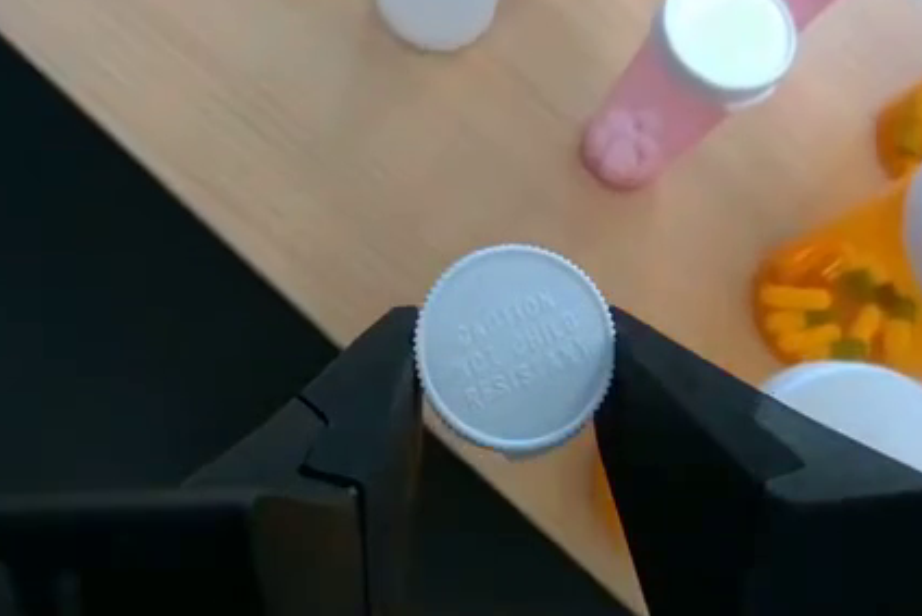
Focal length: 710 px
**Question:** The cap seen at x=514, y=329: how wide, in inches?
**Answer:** The span of the cap seen at x=514, y=329 from edge to edge is 1.0 inches.

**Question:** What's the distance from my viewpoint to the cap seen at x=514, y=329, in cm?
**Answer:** The cap seen at x=514, y=329 appears at a camera distance of 9.2 centimeters.

